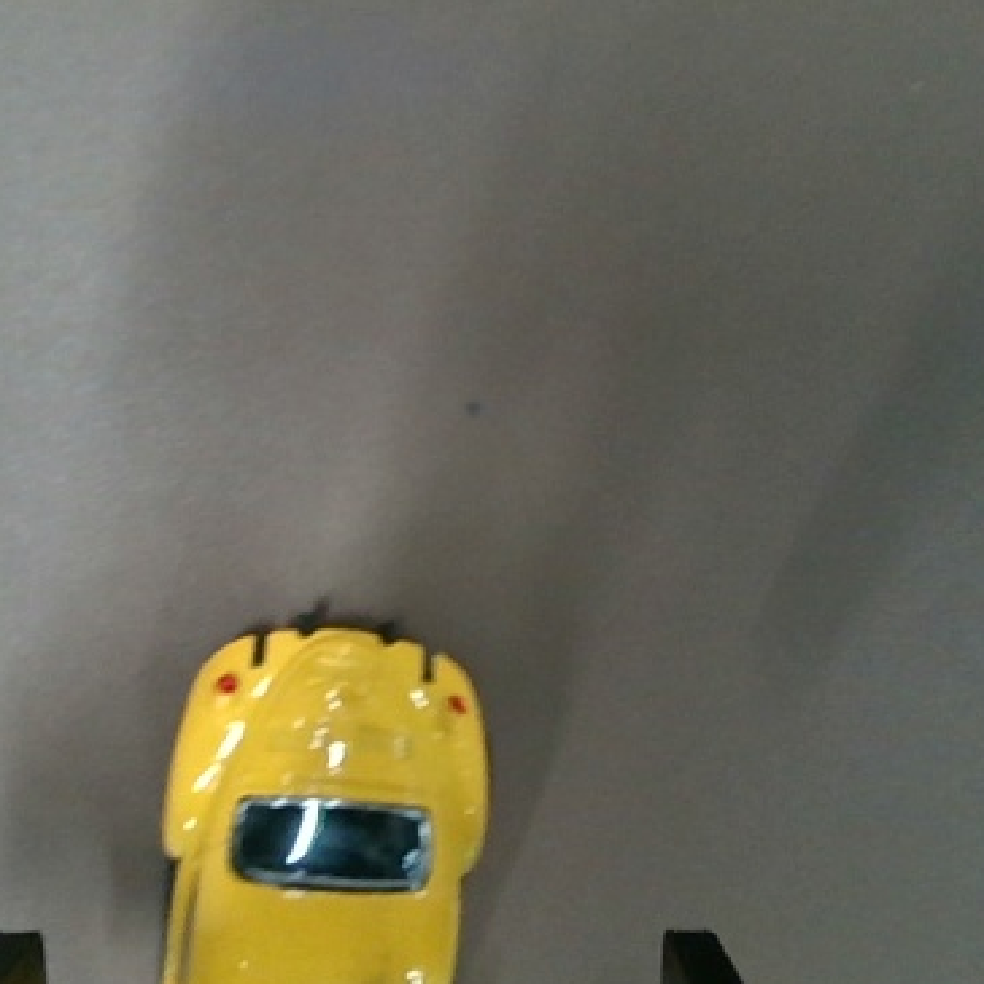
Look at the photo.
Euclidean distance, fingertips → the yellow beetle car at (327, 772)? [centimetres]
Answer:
4.2
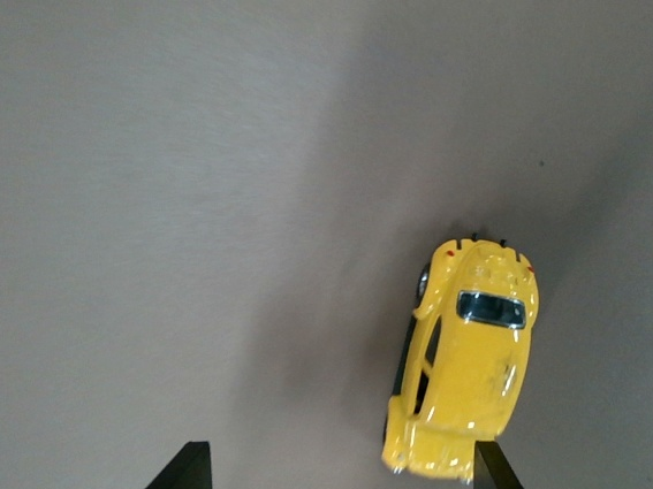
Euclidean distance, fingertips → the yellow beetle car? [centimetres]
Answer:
6.0
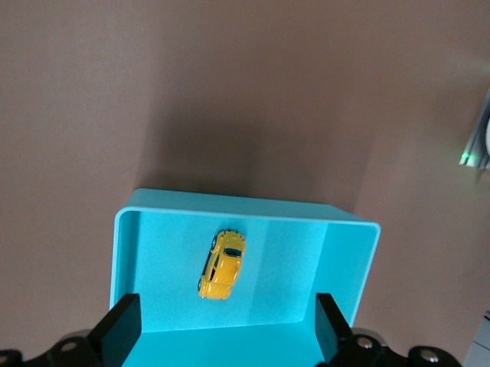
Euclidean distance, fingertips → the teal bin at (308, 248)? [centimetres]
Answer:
34.1
